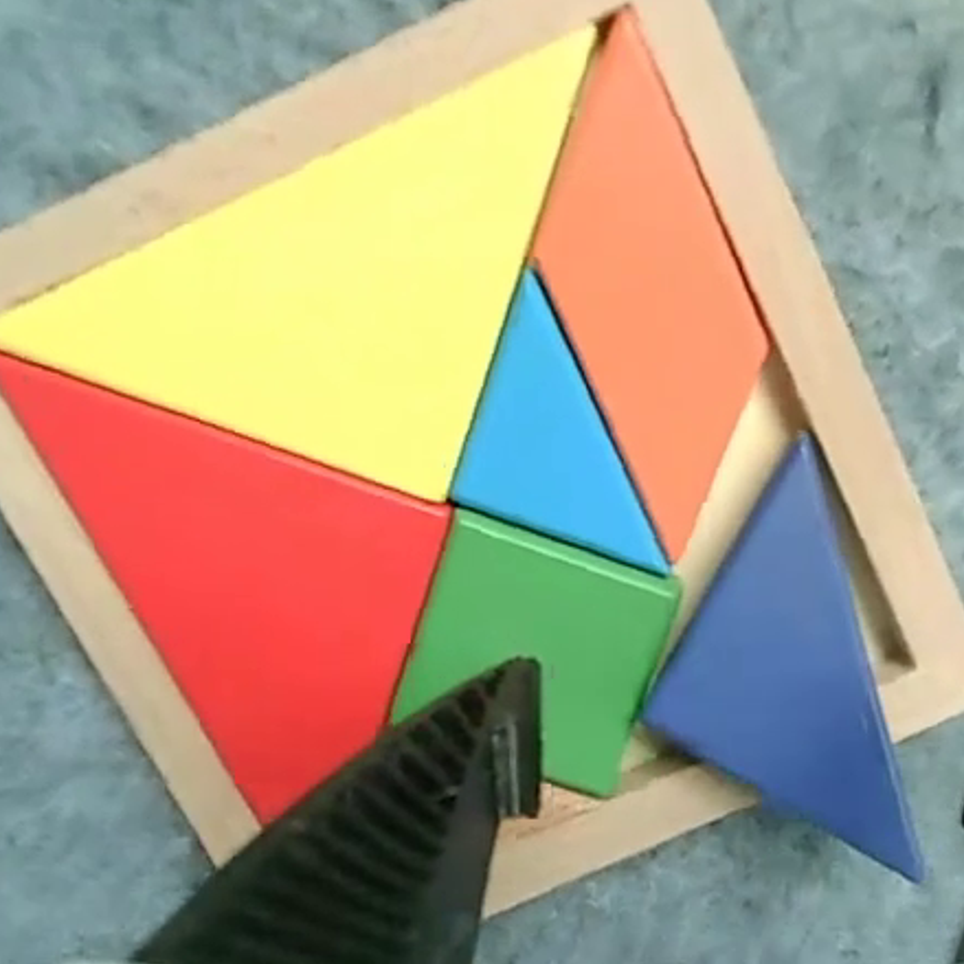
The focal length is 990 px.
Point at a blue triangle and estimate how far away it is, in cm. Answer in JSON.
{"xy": [765, 690], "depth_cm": 14.5}
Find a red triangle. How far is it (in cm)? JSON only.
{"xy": [271, 569], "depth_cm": 14.2}
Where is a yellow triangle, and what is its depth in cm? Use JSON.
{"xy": [319, 317], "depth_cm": 13.4}
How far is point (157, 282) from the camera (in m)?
0.133
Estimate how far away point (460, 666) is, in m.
0.145
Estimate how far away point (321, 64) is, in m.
0.138
